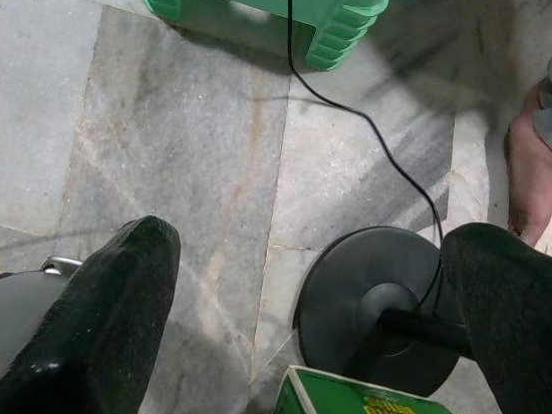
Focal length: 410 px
So how far away from us is point 457,151 in this picture? I need it in meters. Return JSON. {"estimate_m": 0.748}
What's the distance to point 255,231 from the camera position? I need it in meters. Return JSON. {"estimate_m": 0.659}
Please report the distance between the lens and point 121,114. I need it in meters. Return JSON. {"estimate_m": 0.631}
